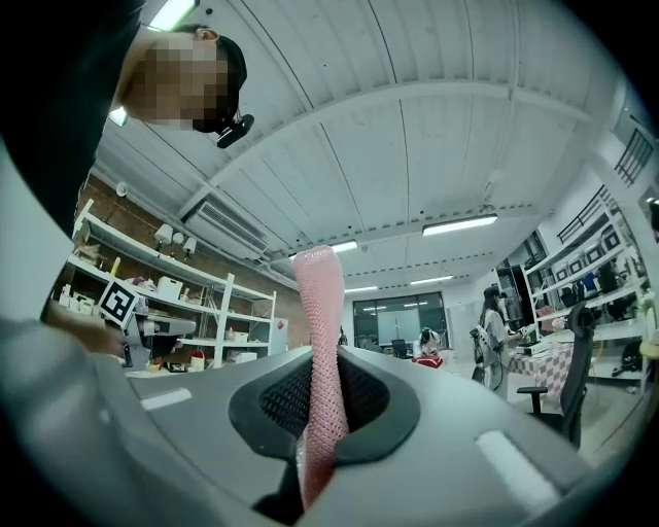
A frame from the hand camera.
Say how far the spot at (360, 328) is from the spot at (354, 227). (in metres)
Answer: about 4.20m
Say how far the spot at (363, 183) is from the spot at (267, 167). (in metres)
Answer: about 1.14m
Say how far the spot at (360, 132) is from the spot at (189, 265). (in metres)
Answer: about 2.94m
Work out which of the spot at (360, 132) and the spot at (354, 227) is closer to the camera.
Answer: the spot at (360, 132)
